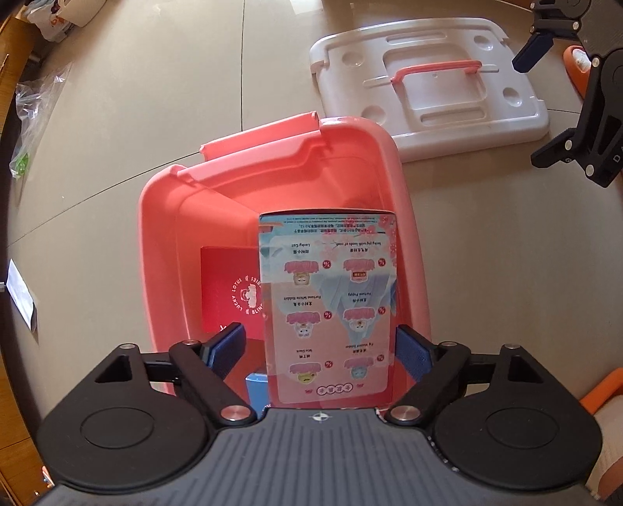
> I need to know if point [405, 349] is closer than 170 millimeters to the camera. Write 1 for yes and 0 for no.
1
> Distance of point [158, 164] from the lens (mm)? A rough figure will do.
363
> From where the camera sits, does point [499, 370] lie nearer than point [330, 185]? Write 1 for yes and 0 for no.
1
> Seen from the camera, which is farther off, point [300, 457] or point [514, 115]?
point [514, 115]
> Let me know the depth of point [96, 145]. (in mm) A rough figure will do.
405
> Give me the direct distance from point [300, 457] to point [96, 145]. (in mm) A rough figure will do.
612
